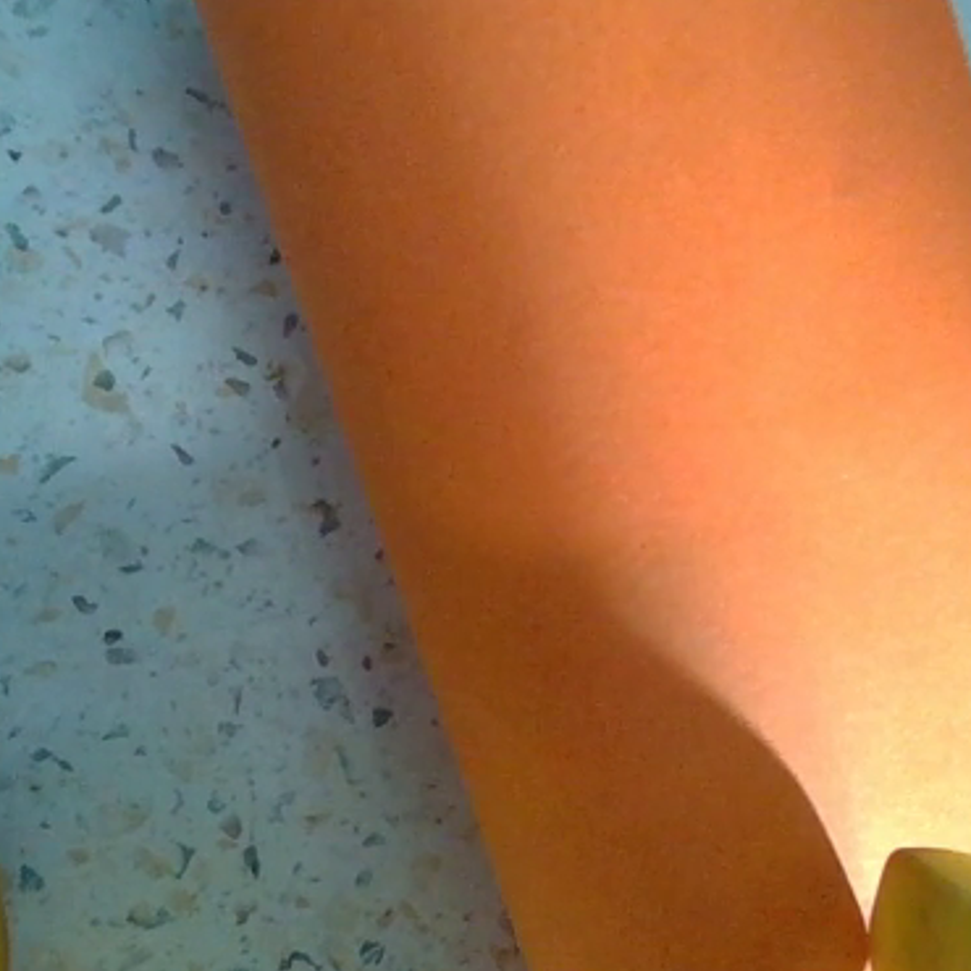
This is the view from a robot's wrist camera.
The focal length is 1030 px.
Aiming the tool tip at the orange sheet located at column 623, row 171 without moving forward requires 1.5 centimetres right and 6.1 centimetres up.
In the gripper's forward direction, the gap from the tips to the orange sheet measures 2.0 centimetres.
